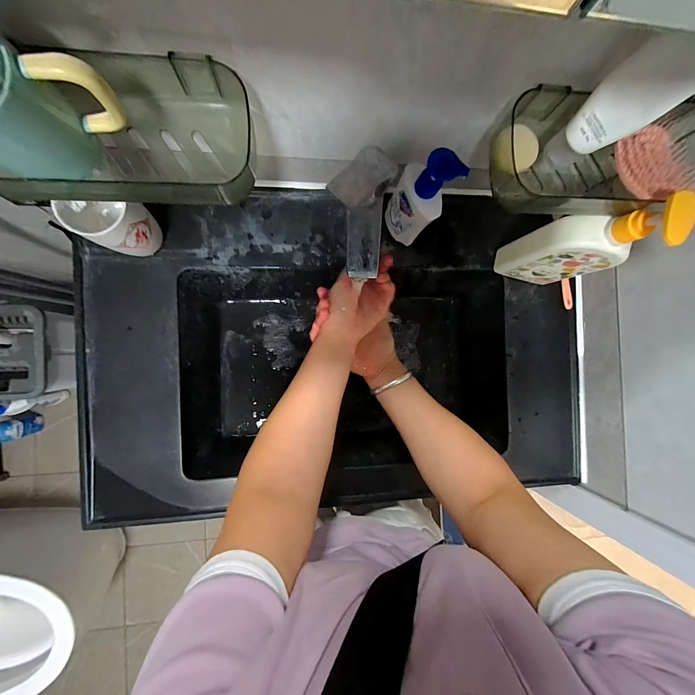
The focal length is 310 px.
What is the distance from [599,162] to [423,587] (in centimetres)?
49.1

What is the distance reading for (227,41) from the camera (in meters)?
0.258

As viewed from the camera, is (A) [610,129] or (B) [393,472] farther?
(B) [393,472]

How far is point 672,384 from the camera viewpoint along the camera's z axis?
1.341ft

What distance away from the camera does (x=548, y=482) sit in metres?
0.551

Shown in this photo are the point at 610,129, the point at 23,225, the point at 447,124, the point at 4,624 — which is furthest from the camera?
the point at 4,624

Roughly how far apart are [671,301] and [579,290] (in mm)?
142

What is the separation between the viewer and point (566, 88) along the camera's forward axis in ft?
1.036

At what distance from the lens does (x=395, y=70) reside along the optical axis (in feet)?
0.955

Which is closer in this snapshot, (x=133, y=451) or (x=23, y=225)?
(x=133, y=451)

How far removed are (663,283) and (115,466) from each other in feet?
2.665

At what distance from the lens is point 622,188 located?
354 mm

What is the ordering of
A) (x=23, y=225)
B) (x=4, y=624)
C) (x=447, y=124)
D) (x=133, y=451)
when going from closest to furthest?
(x=447, y=124) → (x=133, y=451) → (x=23, y=225) → (x=4, y=624)

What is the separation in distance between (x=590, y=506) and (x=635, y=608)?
45.0 cm

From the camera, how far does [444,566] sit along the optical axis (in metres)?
0.251

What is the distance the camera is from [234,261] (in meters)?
0.475

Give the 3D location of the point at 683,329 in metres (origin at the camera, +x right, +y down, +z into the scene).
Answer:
(0.426, -0.023, 0.391)

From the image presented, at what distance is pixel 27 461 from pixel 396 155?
1.667 metres

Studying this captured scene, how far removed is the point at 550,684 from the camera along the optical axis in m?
0.155

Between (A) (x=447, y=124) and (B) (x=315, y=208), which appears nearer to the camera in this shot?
(A) (x=447, y=124)

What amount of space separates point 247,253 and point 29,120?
25.5cm

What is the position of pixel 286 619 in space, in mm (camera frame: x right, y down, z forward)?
(-40, 175, 198)

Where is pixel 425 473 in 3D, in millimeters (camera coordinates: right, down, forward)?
(92, 149, 364)
